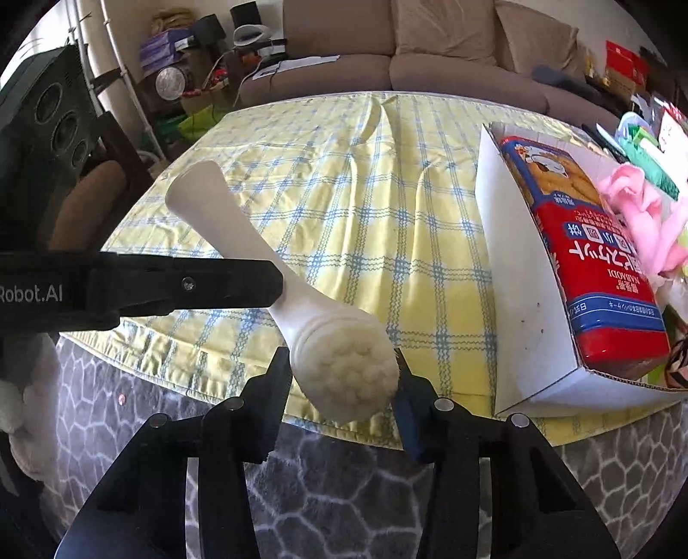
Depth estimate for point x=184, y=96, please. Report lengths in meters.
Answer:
0.913
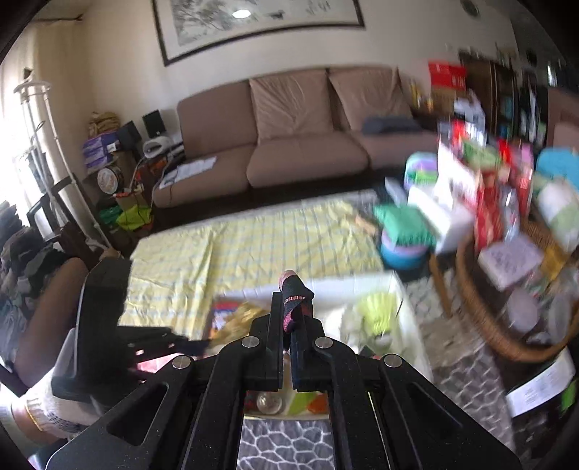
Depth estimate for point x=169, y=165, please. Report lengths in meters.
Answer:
1.352
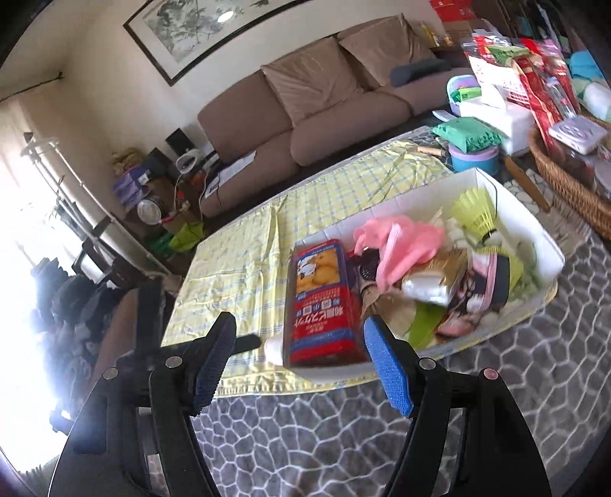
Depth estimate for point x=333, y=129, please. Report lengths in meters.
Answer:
1.009
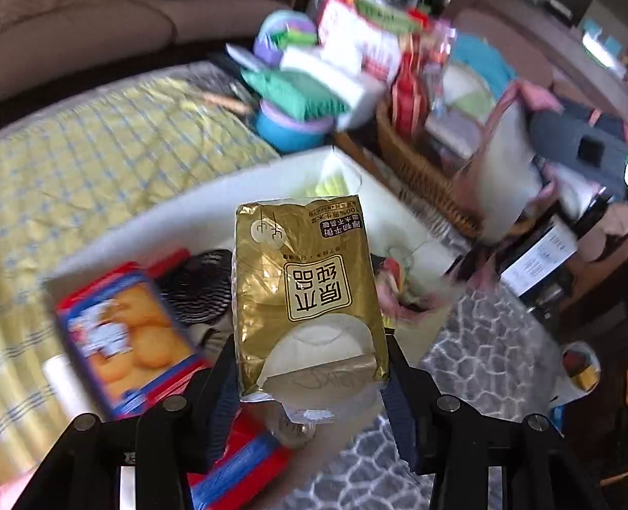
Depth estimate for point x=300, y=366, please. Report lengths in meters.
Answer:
0.092
